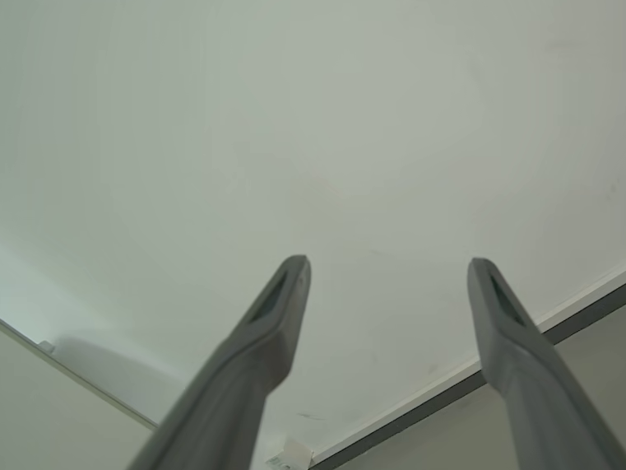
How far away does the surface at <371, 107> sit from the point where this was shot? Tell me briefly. I'd estimate 60 cm.
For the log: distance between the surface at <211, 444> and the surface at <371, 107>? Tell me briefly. Close to 59 cm.
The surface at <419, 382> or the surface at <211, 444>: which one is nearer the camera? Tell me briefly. The surface at <211, 444> is the nearer one.
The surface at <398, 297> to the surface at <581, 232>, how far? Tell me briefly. My estimate is 34 cm.
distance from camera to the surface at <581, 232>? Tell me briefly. Approximately 59 cm.
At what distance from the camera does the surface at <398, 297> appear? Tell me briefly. Maybe 75 cm.
